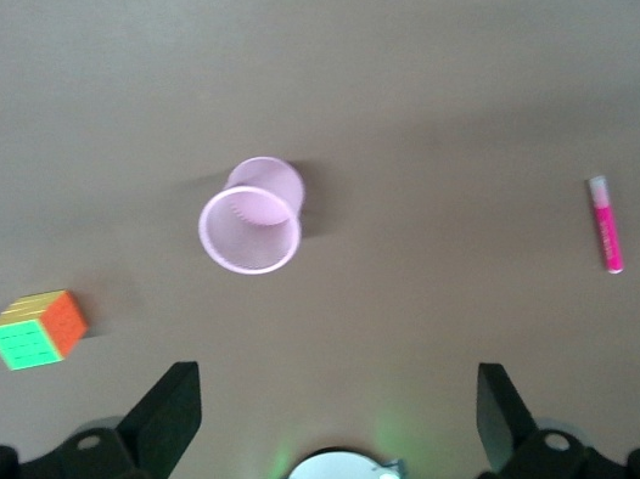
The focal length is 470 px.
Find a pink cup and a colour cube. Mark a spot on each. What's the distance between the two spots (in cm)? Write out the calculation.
Pink cup: at (252, 236), depth ~ 50.9 cm
Colour cube: at (37, 328), depth ~ 51.4 cm
Offset in the image plane ~ 26.1 cm
Depth offset = 51.4 - 50.9 = 0.5 cm
Total distance = sqrt(offset in the image plane**2 + depth offset**2) = sqrt(26.1**2 + 0.5**2) = 26.1 cm
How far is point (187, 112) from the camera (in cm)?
48.4
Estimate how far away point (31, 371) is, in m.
0.613
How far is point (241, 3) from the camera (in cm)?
44.3
